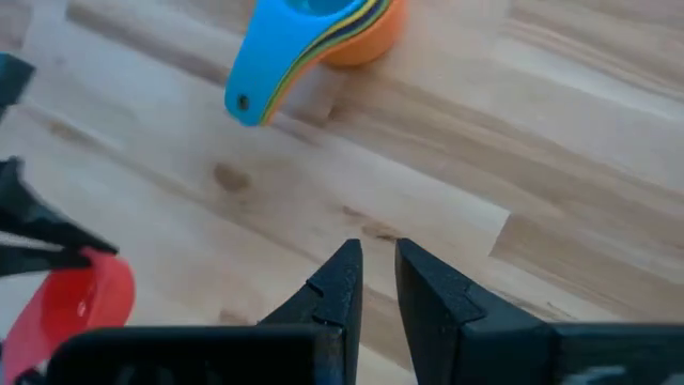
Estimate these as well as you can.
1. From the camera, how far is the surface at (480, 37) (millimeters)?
roughly 236 mm
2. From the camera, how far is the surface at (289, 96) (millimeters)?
roughly 271 mm
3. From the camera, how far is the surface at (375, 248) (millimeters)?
roughly 256 mm
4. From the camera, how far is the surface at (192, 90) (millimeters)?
roughly 292 mm
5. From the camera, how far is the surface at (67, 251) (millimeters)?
roughly 203 mm
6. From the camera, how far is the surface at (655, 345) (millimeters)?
roughly 35 mm
